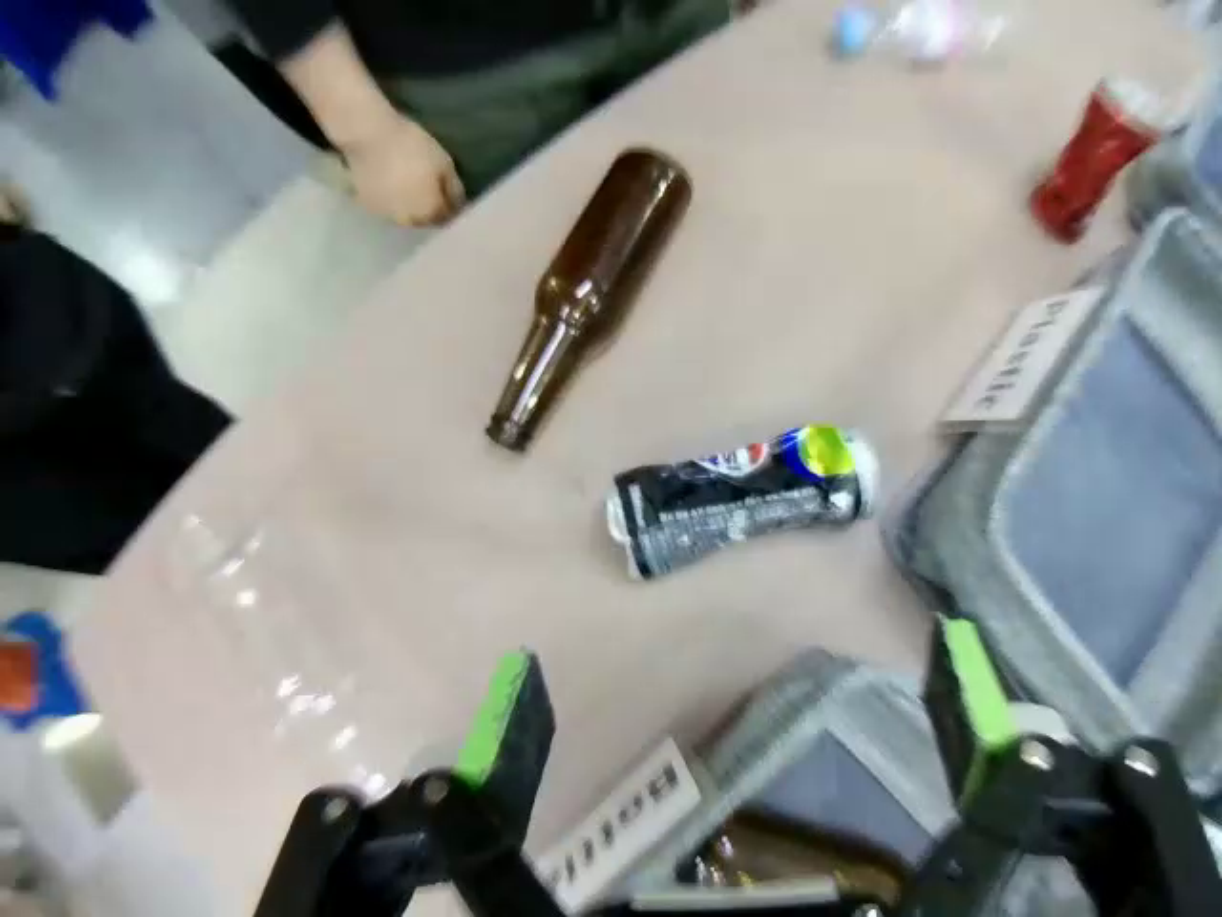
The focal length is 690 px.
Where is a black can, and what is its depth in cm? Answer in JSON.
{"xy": [743, 501], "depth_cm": 33.2}
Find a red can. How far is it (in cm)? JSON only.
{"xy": [1093, 157], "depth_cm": 33.9}
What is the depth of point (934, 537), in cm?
32.0
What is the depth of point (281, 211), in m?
1.52
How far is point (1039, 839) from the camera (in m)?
0.09
